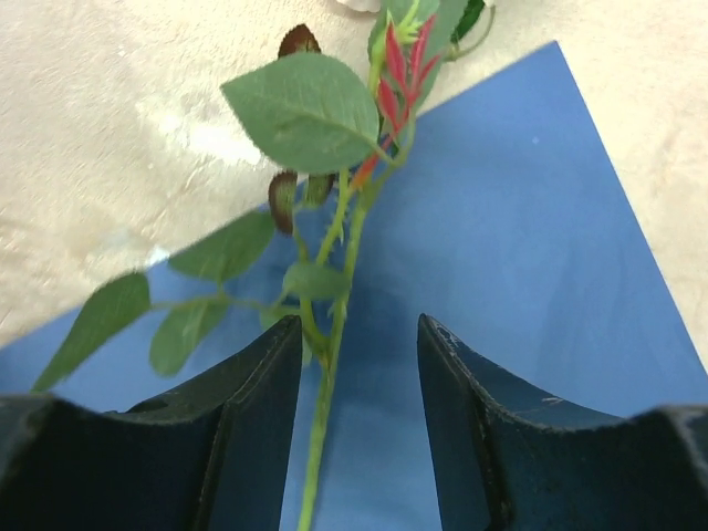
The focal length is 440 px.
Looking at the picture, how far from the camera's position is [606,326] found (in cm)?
17.1

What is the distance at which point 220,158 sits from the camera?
0.162 m

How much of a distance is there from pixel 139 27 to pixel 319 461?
177mm

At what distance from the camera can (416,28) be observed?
12.1cm

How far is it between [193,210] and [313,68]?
80 millimetres

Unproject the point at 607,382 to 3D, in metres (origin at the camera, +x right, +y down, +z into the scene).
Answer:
(0.099, 0.044, 0.174)

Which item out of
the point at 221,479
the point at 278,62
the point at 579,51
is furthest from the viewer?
the point at 579,51

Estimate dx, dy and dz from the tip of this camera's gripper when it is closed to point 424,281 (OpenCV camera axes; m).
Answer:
(0.025, -0.014, 0.018)

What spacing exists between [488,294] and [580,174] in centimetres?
5.6

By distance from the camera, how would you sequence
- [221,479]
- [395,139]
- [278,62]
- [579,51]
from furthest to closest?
[579,51] → [395,139] → [278,62] → [221,479]

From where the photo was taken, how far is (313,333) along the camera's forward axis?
0.157m

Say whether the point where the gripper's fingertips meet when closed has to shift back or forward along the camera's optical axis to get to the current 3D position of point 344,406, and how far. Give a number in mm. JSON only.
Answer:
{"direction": "forward", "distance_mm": 25}

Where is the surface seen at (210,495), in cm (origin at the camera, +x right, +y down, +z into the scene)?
(-2.2, 3.3, 6.3)

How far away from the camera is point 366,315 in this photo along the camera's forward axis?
0.169 m

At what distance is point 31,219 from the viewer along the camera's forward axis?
165mm

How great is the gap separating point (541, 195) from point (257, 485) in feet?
0.449

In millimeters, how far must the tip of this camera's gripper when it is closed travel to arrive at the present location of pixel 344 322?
20

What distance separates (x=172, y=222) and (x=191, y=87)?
0.050 metres

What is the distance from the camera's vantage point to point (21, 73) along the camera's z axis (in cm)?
15.7

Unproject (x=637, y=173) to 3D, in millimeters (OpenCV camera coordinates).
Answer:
(104, -38, 163)

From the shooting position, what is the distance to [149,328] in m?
0.168

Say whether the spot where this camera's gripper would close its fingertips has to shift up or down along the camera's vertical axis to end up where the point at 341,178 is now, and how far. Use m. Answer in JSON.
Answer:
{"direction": "up", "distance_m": 0.047}

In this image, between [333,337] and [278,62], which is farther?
[333,337]

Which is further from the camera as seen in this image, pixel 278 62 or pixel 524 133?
pixel 524 133

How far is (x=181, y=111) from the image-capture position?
159mm

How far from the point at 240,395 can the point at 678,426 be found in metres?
0.067

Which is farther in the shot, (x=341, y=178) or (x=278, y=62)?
(x=341, y=178)
